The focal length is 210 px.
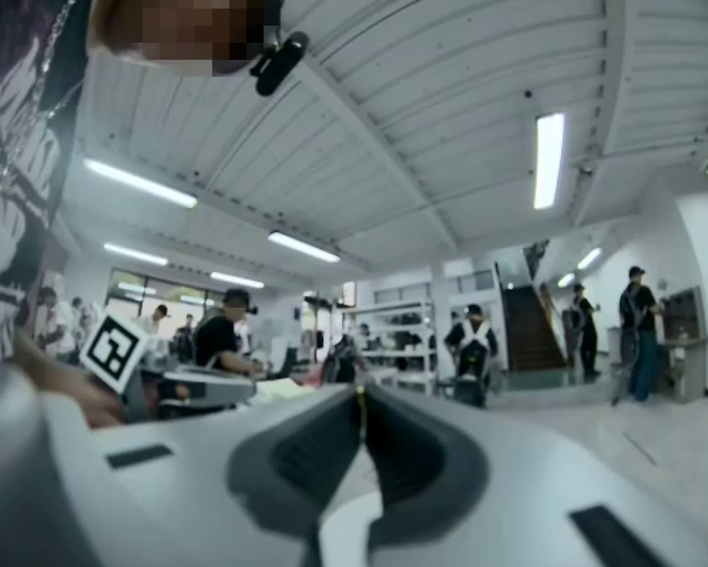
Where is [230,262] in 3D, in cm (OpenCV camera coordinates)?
(-266.1, -43.7, 426.8)

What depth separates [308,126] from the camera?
1555 mm

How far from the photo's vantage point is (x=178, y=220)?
9.151ft

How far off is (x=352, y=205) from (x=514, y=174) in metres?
2.01

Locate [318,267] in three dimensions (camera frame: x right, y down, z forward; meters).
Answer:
(-0.829, -0.381, 4.947)

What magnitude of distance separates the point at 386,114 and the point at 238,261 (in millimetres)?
4164

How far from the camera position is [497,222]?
293.0cm

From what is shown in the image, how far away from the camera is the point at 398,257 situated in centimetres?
439.6

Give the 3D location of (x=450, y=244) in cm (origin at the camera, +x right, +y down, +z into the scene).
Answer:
(157.7, -64.1, 326.8)

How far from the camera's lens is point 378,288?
687.5 cm

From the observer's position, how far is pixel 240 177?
2.10 m

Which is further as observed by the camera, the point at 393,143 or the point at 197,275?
the point at 197,275

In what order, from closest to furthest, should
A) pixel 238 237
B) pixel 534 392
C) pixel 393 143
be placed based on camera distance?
pixel 393 143, pixel 534 392, pixel 238 237

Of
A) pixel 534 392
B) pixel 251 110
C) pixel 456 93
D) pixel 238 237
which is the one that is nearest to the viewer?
pixel 456 93

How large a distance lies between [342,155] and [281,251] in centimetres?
261.0

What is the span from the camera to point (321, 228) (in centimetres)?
327.4

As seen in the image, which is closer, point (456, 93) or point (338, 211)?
point (456, 93)

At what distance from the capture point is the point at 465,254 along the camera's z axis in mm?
3527

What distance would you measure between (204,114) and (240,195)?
1.15 metres

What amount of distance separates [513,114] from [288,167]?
2.16m

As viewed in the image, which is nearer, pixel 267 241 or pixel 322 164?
pixel 322 164

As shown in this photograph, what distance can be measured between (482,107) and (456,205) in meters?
1.45

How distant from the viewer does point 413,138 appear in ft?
5.43
